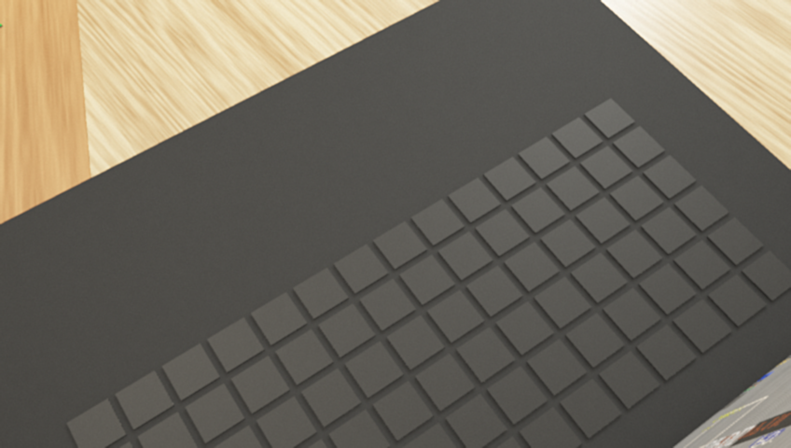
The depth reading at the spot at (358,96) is 36.4 centimetres.
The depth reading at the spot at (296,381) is 29.5 centimetres.
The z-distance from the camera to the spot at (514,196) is 33.6 centimetres.
